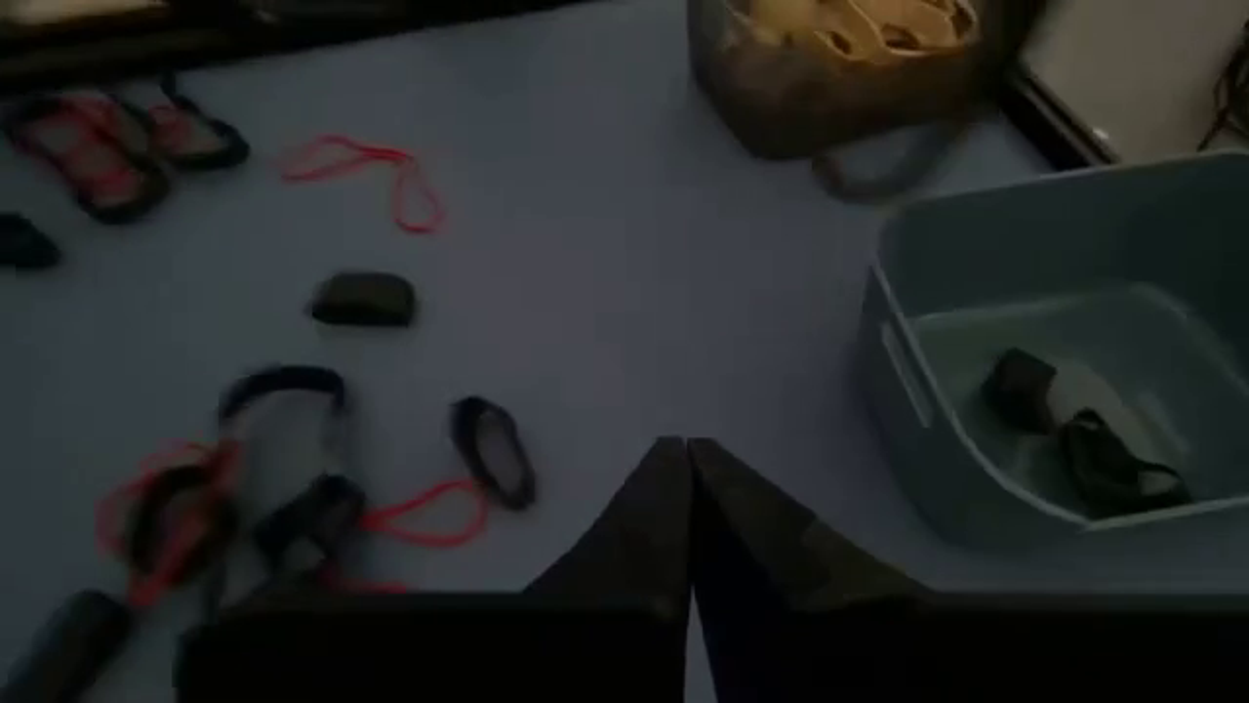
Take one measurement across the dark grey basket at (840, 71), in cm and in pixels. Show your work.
Real size ≈ 19.1 cm
Opposite edges: (697, 79), (992, 79)
Apparent size = 992 − 697 = 295 px
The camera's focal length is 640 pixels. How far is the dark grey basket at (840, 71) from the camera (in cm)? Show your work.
Depth = focal length × real size ÷ apparent size = 640 × 19.1 ÷ 295 = 41.4 cm
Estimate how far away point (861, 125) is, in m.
0.40
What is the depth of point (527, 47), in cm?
48.4
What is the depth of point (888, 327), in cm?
25.0
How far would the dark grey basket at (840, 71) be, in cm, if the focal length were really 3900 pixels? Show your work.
Depth = focal length × real size ÷ apparent size = 3900 × 19.1 ÷ 295 = 252.5 cm
